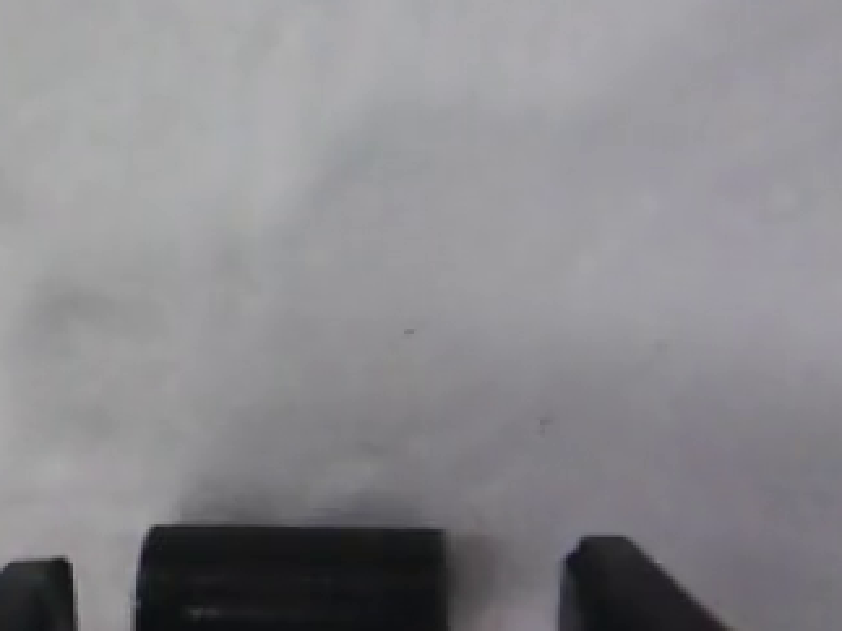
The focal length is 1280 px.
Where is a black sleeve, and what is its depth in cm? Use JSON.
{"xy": [293, 606], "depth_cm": 13.7}
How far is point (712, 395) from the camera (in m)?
0.14
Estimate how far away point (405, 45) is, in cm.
14.2
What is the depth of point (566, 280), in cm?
14.4
